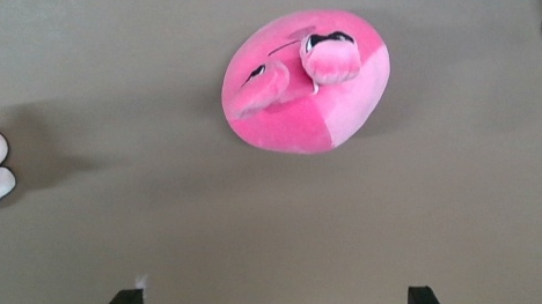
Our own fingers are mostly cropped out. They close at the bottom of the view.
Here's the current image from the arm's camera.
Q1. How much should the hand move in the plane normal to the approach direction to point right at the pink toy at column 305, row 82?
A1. For a straight-on approach to the pink toy at column 305, row 82, shift the end effector 12 mm right and 77 mm up.

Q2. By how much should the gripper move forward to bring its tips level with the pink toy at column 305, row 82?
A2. The approach depth from the fingertips to the pink toy at column 305, row 82 is about 254 mm.

